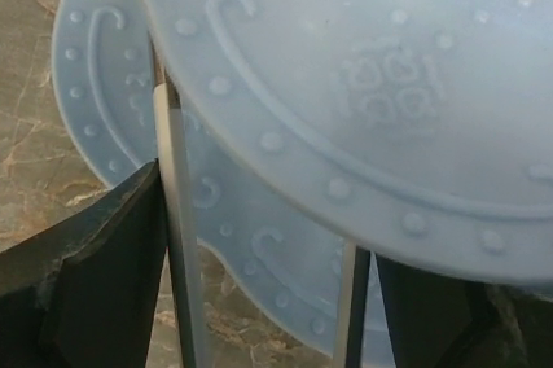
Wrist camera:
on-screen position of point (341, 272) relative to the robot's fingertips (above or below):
below
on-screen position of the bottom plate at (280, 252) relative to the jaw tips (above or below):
below
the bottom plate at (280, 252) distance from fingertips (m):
0.032
